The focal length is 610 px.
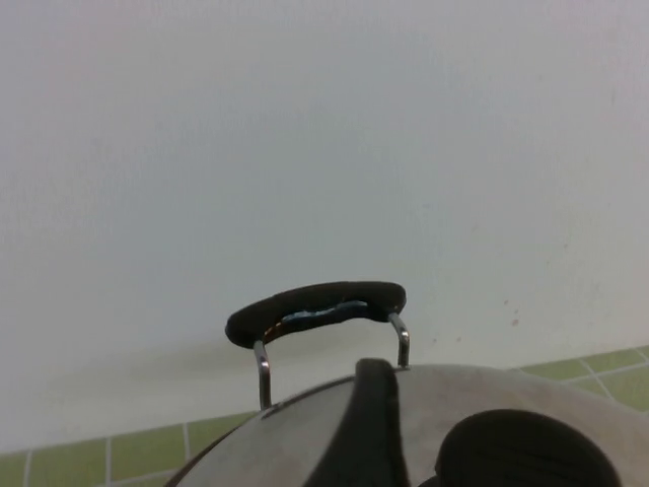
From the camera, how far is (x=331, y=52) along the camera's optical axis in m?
0.31

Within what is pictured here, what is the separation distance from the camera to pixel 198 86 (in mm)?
306

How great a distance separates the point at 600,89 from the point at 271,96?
0.20 m

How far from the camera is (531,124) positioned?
1.184 feet

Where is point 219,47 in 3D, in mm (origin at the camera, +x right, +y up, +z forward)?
(-49, 100, 300)

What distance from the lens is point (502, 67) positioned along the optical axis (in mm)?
339

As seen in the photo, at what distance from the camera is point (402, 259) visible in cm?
38.6

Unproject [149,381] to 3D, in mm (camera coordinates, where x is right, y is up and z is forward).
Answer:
(-107, -81, 383)

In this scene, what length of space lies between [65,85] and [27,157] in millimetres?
42

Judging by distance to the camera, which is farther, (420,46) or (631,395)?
(631,395)

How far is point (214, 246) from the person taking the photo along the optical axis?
0.35 meters

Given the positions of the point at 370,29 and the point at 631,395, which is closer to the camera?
the point at 370,29

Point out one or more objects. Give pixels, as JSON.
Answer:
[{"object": "black knob", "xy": [528, 451]}]

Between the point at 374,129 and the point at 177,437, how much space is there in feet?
0.80

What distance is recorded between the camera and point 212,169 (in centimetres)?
32.8

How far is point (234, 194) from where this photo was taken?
33.7 cm

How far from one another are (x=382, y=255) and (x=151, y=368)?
0.522ft
